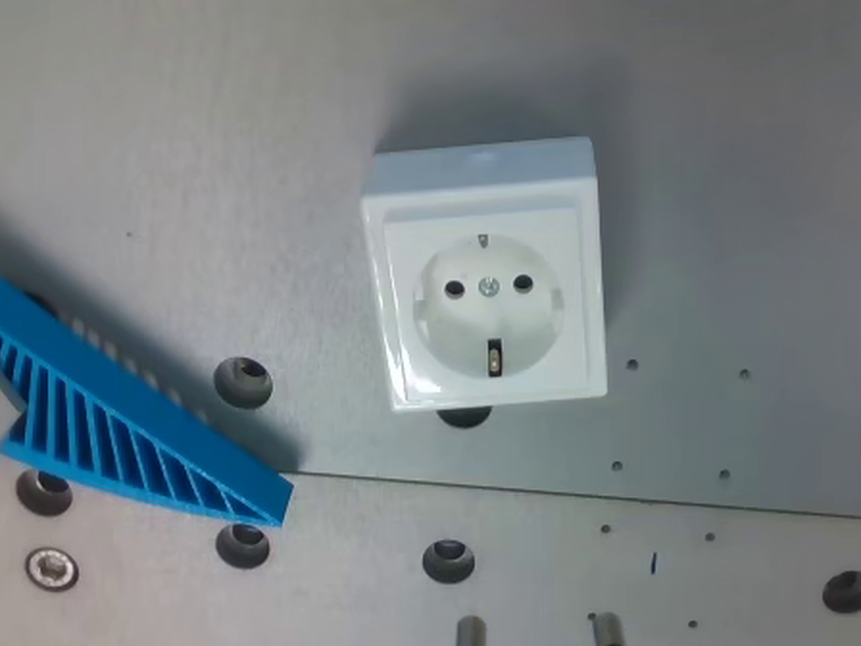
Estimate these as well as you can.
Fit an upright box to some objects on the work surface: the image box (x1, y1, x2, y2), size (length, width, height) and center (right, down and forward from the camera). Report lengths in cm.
- white power socket: [363, 138, 607, 410]; [6.1, 5.8, 5.2]; [1.7, -1.5, 32.3] cm

